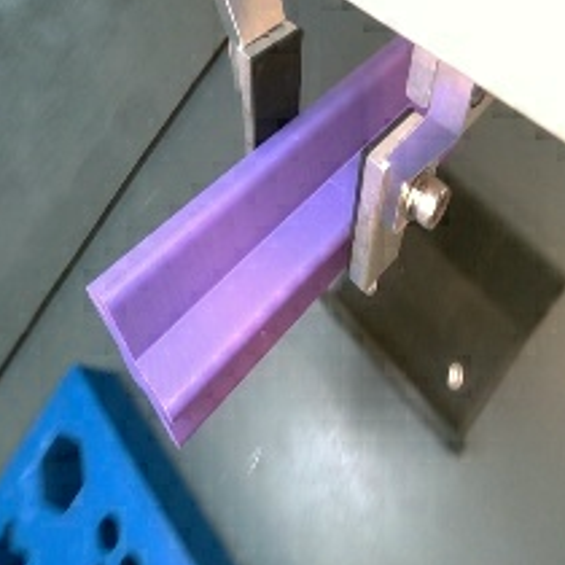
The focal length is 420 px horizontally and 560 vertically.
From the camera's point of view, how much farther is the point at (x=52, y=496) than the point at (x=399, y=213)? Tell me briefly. Roughly 21 centimeters farther from the camera.
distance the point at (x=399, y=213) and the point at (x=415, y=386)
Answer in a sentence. It comes to 20 centimeters.
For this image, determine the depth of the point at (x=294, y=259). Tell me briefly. About 13 centimeters from the camera.
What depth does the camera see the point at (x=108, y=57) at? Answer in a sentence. It's 38 centimeters away.
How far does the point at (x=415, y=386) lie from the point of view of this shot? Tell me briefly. Maybe 29 centimeters.
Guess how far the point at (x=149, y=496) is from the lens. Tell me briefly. Close to 29 centimeters.
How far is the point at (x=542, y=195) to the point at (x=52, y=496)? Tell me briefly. 40 centimeters or so.
